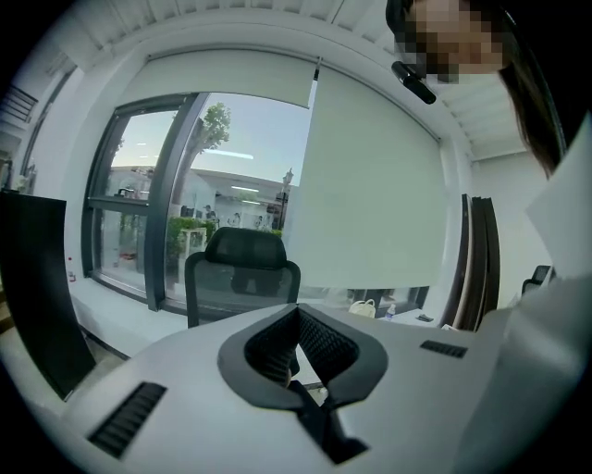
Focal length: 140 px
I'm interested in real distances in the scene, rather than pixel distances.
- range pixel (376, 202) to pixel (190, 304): 120.1 centimetres
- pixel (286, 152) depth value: 78.2 centimetres
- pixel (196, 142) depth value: 68.8 centimetres
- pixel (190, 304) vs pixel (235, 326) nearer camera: pixel (235, 326)
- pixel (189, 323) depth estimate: 41.2 centimetres
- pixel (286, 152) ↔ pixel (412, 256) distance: 131.8 centimetres
